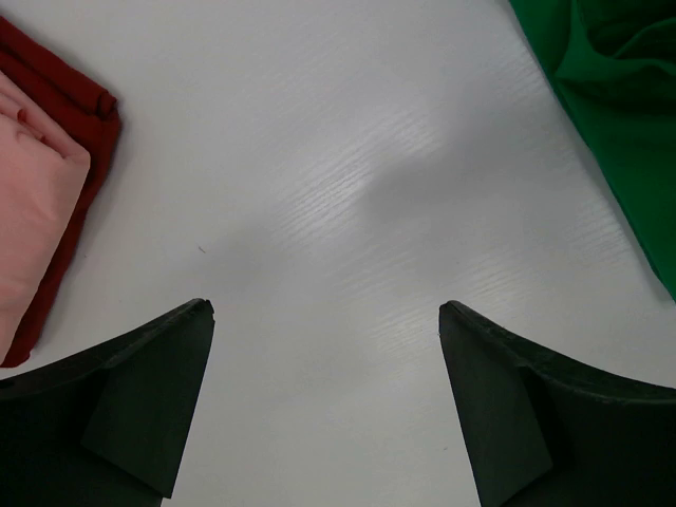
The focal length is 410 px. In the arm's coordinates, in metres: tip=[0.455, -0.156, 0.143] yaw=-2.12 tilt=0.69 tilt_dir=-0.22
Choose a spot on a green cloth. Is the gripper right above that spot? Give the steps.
Green cloth: at (604, 52)
Spot straight below the gripper: (381, 239)
Gap right in the image: about 0.112 m
Gap up in the image: about 0.101 m
Image right, in the arm's axes = (cos(yaw), sin(yaw)) = (cos(-2.12), sin(-2.12)) = (-0.522, -0.853)
Image up, in the arm's axes = (-sin(yaw), cos(yaw)) = (0.853, -0.522)
Move = gap right * image right + gap up * image up = 0.112 * (-0.522, -0.853) + 0.101 * (0.853, -0.522) = (0.028, -0.148) m
New position = tip + move = (0.455, -0.156) + (0.028, -0.148) = (0.483, -0.304) m
Distance to move = sqrt(0.028^2 + (-0.148)^2) = 0.151 m
Lined up (within 0.02 m)? 0.151 >= 0.02, so no
